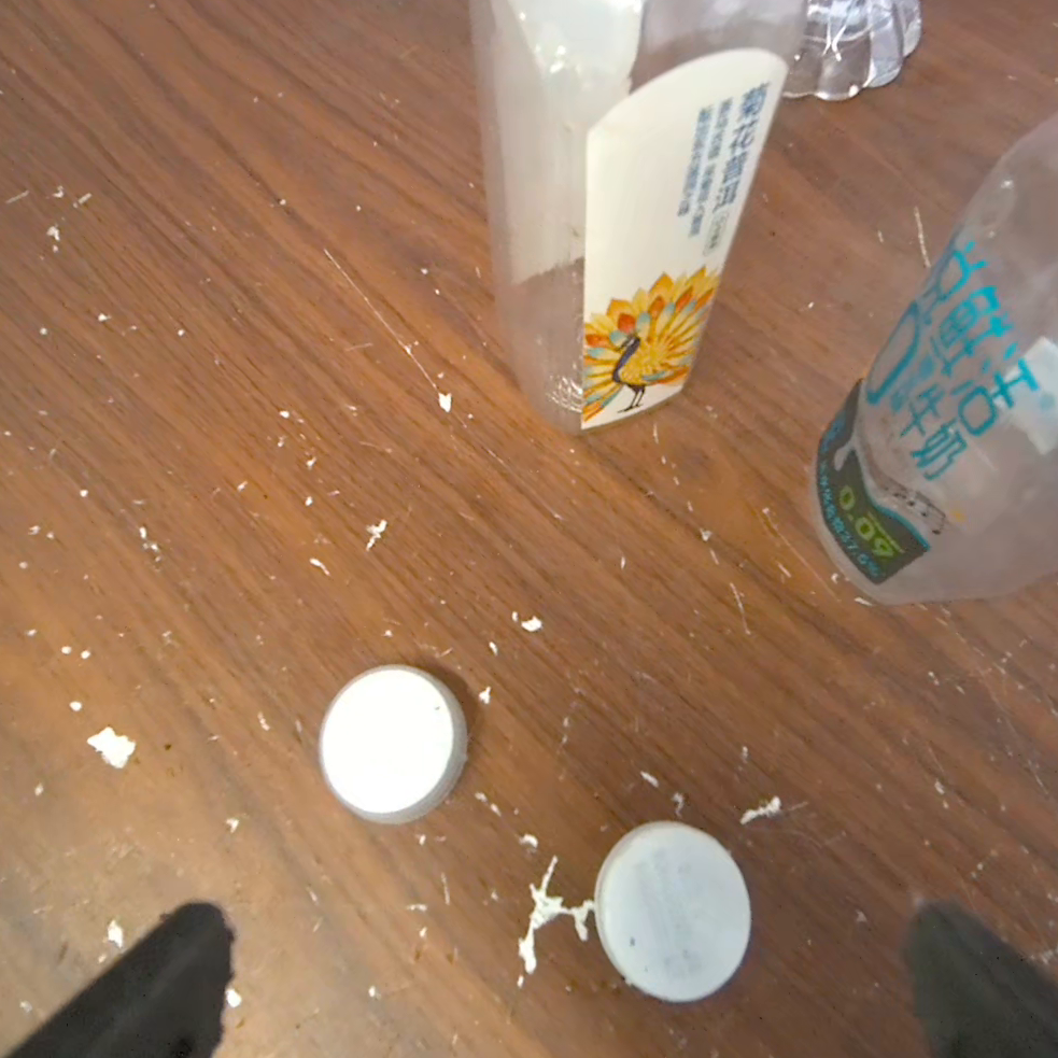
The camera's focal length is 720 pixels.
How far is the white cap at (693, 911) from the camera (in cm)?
19.0
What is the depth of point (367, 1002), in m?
0.19
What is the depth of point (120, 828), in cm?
20.6
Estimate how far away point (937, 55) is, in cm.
33.2
